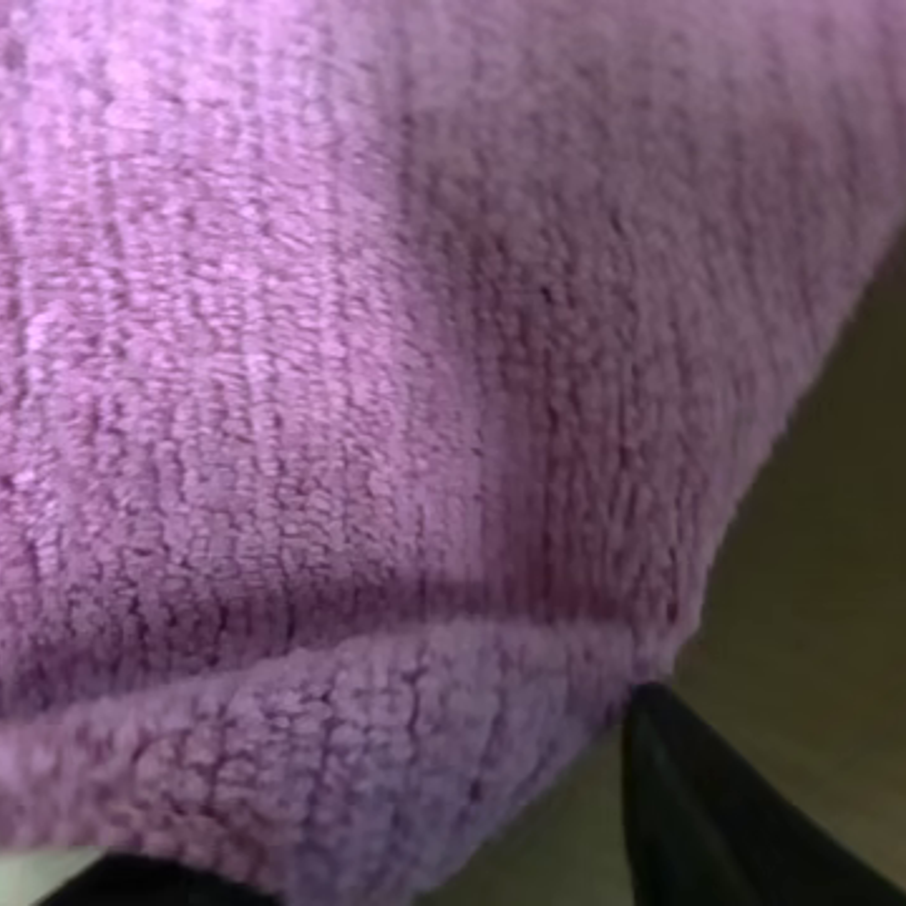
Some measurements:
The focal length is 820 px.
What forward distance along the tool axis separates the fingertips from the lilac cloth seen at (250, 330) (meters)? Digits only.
0.023
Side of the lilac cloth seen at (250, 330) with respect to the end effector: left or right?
left
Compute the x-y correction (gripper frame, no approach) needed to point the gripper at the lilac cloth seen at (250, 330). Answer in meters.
left by 0.025 / up by 0.043
